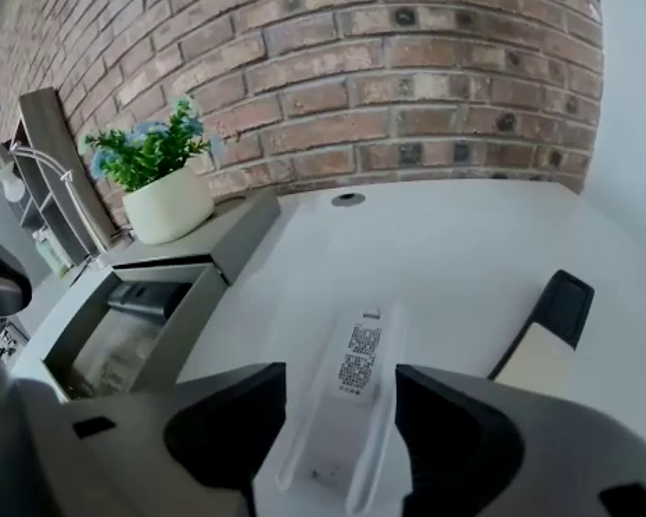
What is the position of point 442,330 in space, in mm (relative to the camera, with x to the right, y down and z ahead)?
(90, 54, 139)

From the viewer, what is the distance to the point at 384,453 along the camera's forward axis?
0.286 feet

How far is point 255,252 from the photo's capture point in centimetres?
27.7

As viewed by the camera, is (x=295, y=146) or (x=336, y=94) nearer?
(x=336, y=94)

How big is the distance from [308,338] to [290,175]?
13.74 inches

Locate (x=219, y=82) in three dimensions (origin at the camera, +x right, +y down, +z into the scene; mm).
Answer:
(-197, -331, 311)

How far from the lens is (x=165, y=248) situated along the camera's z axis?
23.8 centimetres

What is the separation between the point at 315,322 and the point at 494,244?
0.215 metres

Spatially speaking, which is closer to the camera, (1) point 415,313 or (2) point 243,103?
(1) point 415,313

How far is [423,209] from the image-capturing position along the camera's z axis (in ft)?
0.926

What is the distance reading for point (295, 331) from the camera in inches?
6.59

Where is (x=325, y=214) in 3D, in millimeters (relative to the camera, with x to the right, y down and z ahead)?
(3, -70, 327)

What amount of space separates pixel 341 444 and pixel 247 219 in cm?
25.7

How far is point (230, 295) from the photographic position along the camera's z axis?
0.219 m

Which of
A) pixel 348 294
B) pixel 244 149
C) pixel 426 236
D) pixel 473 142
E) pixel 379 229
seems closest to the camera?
pixel 348 294

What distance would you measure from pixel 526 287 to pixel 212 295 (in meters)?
0.308

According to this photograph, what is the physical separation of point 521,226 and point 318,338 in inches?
11.50

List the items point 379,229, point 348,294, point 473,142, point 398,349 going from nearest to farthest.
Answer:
1. point 398,349
2. point 348,294
3. point 379,229
4. point 473,142

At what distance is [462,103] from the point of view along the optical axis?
272mm

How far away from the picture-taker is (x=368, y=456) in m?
0.088

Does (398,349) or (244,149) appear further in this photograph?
(244,149)

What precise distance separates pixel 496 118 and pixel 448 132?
0.327 feet

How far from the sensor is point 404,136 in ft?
1.086
